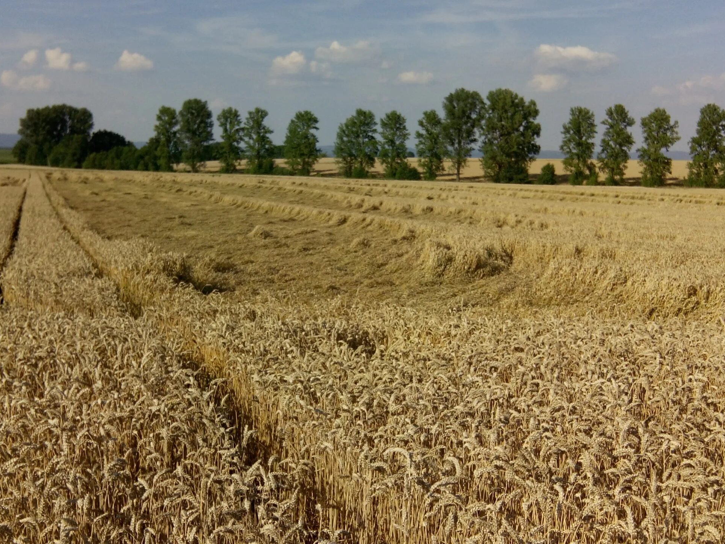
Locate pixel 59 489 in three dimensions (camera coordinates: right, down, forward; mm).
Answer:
(-1458, 1042, 2765)

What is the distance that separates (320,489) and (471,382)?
4.85ft

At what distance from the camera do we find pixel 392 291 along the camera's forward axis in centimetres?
1123

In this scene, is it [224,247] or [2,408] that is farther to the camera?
[224,247]

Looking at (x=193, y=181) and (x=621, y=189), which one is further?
(x=193, y=181)

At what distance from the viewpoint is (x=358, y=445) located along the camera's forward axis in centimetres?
335

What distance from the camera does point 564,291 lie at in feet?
35.0

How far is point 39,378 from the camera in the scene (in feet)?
14.0

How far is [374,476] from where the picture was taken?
3.17 m

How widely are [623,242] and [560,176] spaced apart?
186 ft

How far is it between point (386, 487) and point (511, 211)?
66.1 feet

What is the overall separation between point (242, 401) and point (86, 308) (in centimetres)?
347

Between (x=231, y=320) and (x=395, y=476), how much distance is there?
3523mm

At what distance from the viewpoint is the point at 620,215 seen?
70.4 feet

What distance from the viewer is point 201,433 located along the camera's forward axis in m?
3.43

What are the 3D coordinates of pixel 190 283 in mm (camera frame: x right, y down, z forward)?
(-3016, 195, 10226)

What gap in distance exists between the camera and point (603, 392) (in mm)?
4075

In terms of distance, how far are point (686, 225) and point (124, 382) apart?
17.2 metres

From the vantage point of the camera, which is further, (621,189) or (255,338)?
(621,189)

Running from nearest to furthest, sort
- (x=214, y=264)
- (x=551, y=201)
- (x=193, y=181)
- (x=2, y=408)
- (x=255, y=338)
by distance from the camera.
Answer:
(x=2, y=408) → (x=255, y=338) → (x=214, y=264) → (x=551, y=201) → (x=193, y=181)

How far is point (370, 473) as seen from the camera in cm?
310

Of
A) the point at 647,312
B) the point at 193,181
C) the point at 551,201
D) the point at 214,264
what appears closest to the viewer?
the point at 647,312

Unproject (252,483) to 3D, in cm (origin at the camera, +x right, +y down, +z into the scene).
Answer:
(-58, 112, 310)
